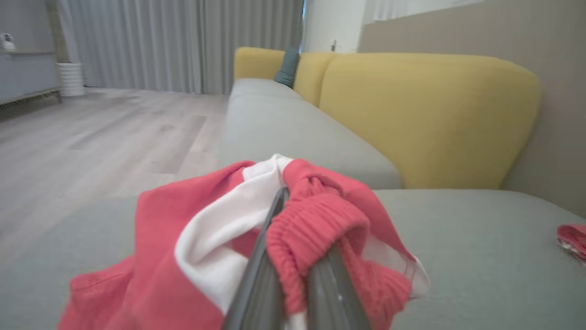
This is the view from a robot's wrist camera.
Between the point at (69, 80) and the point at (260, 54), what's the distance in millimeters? ~2114 mm
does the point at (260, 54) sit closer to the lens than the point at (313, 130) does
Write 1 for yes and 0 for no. 0
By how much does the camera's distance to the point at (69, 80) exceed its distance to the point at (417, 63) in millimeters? ~1583 mm
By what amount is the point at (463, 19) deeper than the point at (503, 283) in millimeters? ~580 mm
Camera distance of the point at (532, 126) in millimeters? ~622 mm
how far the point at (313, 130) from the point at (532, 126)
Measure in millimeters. ~667 mm
